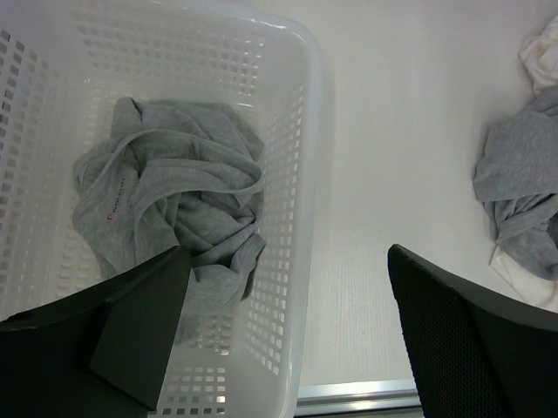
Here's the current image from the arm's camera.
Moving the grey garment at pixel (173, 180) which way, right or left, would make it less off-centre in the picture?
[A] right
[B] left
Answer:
A
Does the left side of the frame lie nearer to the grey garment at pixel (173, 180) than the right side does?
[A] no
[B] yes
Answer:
B
